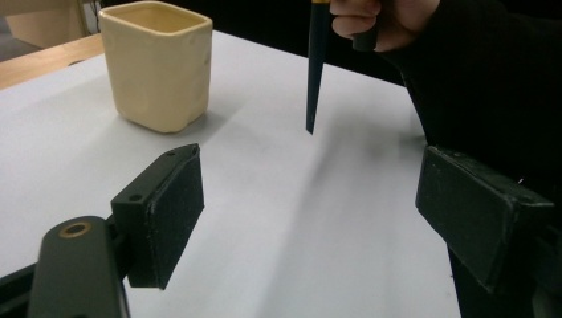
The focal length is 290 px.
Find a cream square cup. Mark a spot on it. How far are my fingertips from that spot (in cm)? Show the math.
Where the fingertips would meet: pixel (307, 175), depth ≈ 11.2 cm
Cream square cup: pixel (157, 35), depth ≈ 24.4 cm
Ahead = object depth − fingertip depth = 24.4 − 11.2 = 13.2 cm
Right of the fingertips ≈ -11.6 cm
Down from the fingertips ≈ -11.2 cm
Distance = √(ahead² + right² + down²) = √(13.2² + (-11.6)² + (-11.2)²) = 20.8 cm
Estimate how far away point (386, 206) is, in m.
0.296
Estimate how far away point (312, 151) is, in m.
0.343
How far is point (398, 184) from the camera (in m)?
0.325
